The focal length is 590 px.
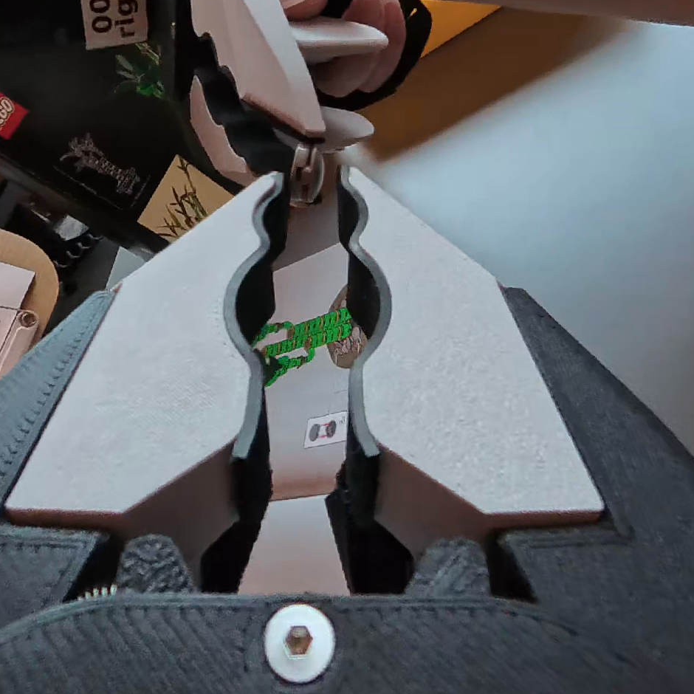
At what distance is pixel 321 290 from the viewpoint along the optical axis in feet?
1.51

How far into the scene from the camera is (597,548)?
0.222 feet

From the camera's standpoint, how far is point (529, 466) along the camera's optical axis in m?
0.07

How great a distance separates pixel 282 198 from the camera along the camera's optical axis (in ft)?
0.40

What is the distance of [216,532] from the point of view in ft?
0.27

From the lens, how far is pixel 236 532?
15.72 inches

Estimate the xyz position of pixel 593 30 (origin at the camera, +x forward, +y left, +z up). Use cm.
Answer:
(39.3, -17.4, 22.8)

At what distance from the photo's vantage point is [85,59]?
0.39 m

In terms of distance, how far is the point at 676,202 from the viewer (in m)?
0.32

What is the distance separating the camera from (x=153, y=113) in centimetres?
43.0
